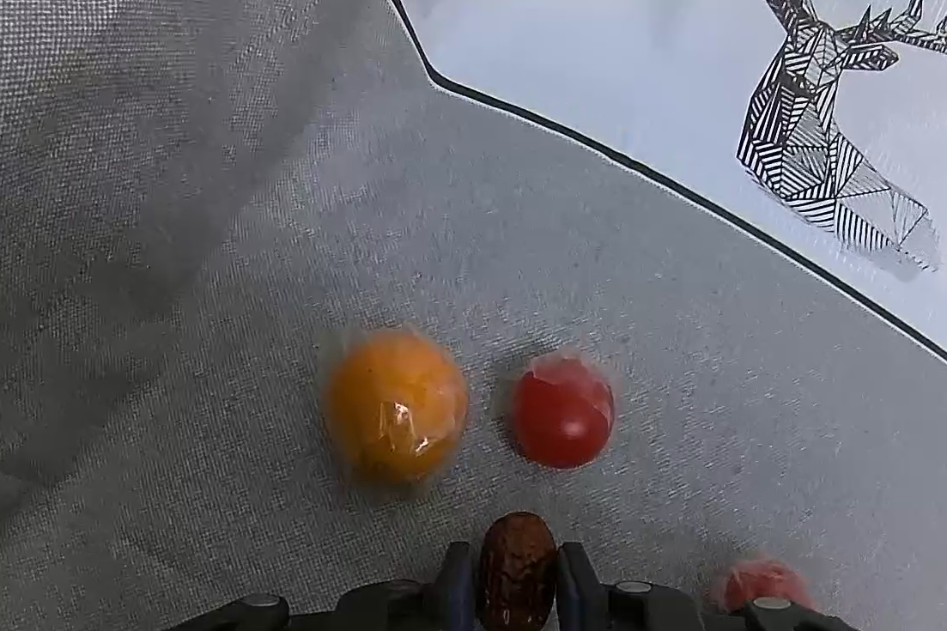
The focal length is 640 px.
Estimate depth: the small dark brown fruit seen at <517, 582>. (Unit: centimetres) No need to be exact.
Somewhere near 15 centimetres.

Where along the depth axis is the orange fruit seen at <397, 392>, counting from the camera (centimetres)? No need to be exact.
Approximately 15 centimetres.

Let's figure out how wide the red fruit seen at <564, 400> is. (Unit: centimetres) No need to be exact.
It measures about 3 centimetres.

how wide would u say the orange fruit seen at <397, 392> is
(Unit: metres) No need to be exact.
About 0.04 metres across.

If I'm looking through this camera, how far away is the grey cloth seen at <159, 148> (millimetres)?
I'd estimate 134 millimetres.

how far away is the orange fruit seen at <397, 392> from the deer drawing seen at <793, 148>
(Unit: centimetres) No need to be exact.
My estimate is 23 centimetres.

